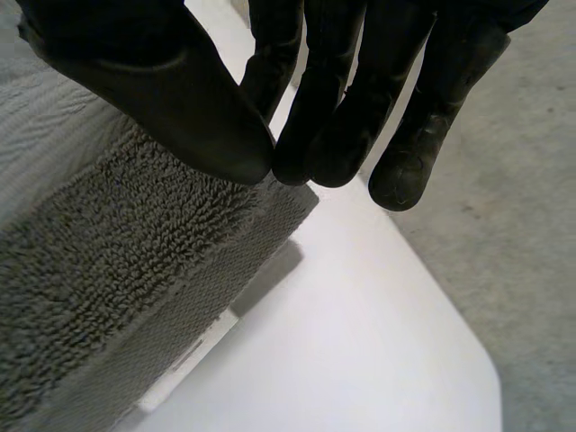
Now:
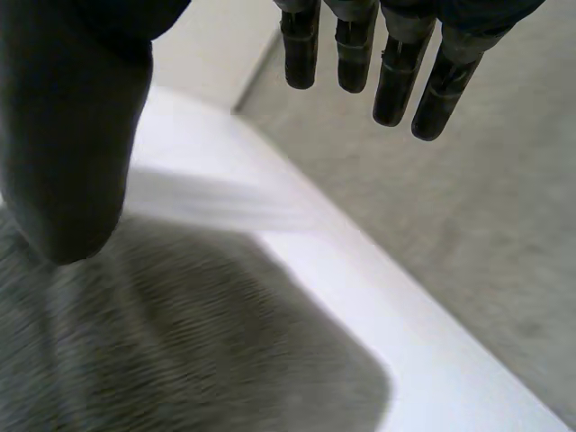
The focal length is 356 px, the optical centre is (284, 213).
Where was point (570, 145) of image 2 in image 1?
out of view
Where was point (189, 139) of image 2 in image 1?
out of view
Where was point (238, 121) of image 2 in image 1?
out of view
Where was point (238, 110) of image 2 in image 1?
out of view
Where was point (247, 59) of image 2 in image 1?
out of view
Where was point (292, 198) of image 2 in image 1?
out of view
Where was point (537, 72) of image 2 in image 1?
out of view
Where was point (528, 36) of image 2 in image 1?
out of view
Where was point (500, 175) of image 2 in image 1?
out of view
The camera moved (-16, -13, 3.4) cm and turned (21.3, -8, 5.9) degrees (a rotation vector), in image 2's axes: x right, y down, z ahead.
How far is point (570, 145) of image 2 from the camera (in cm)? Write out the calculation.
Same point in image 1: out of view, so can't triangulate
Depth by eye ≈ 51.7 cm
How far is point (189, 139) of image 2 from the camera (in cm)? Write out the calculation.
Same point in image 1: out of view, so can't triangulate
Depth by eye ≈ 55.7 cm
